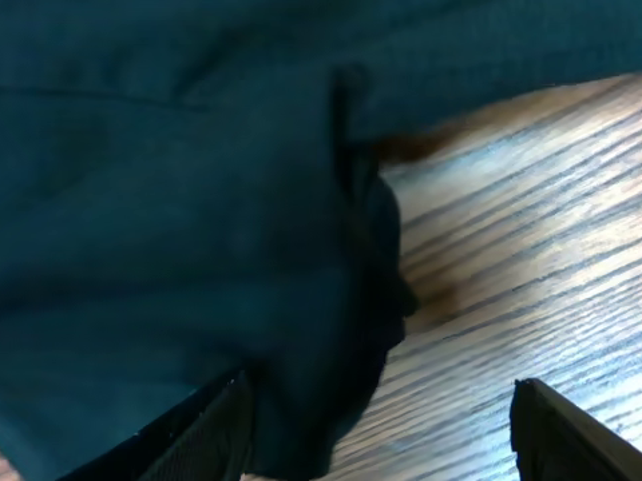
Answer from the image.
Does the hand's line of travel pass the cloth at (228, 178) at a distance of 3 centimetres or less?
No
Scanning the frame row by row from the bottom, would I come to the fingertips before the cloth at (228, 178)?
Yes
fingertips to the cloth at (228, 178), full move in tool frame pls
4.2 centimetres left; 3.6 centimetres up; 4.1 centimetres forward
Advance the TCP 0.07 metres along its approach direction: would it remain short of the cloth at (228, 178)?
No
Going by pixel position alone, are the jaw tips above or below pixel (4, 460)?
Above
